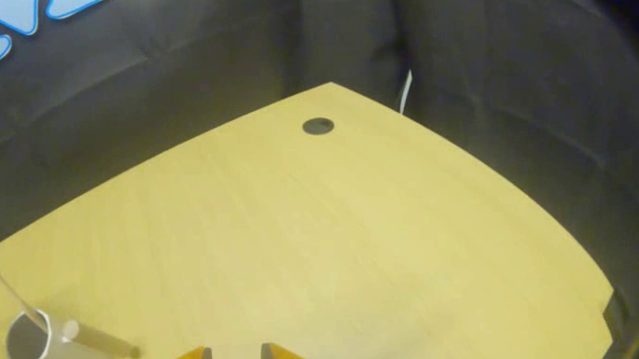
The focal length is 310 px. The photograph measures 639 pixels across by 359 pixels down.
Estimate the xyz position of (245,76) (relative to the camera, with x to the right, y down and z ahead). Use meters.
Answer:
(-0.138, -0.244, 0.576)

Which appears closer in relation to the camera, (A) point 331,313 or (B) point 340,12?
(A) point 331,313

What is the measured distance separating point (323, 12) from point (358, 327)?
0.657 meters

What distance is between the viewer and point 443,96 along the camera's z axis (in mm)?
664

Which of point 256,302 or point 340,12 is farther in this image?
point 340,12

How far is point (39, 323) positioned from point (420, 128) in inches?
23.52

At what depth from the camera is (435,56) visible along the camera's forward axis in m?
0.613

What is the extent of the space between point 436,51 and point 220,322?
0.715 m

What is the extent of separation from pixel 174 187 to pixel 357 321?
13.86 inches

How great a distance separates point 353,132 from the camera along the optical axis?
0.496 m

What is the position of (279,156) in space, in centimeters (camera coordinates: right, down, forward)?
(-6.2, -4.2, 46.6)

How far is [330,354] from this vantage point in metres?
0.234

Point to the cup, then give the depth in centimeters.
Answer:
(52,348), 13.9 centimeters

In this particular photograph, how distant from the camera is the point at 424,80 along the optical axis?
67.9 centimetres

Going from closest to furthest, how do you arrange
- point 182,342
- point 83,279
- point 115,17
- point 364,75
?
point 182,342 → point 83,279 → point 115,17 → point 364,75

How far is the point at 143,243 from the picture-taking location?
347 mm

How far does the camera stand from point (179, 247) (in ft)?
1.112

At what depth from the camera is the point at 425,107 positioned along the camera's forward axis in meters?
0.722
